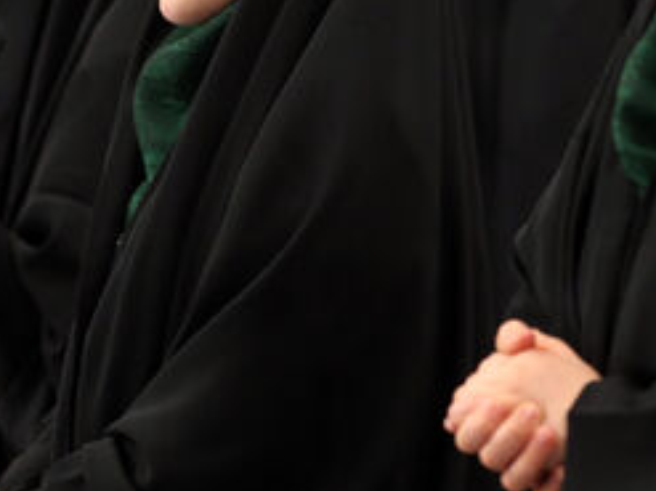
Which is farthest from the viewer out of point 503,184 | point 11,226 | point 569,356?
point 503,184

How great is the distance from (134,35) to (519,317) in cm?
108

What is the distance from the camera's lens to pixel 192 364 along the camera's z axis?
3.83 metres

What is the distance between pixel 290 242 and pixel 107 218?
49 centimetres

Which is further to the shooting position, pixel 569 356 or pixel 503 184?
pixel 503 184

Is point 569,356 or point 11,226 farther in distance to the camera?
point 11,226

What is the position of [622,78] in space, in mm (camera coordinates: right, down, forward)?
(212, -120, 3577)

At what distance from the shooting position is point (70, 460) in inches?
157

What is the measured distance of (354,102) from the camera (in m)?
3.86

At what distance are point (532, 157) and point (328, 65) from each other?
214cm

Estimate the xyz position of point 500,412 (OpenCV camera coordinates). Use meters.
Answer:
(0.12, 0.11, 3.36)

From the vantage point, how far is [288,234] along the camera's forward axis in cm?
383

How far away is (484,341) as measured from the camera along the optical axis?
4.09 meters

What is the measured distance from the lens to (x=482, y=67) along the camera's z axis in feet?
20.3

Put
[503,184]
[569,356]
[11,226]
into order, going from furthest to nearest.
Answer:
1. [503,184]
2. [11,226]
3. [569,356]

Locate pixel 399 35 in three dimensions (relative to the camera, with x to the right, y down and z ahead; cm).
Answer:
(6, -17, 394)

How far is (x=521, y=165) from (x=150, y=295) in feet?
6.78

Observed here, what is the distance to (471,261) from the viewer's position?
159 inches

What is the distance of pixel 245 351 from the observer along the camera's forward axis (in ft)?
12.4

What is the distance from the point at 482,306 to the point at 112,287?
0.99 feet

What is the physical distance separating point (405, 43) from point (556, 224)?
0.84ft

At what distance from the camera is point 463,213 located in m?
4.03

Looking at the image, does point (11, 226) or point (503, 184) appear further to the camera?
point (503, 184)
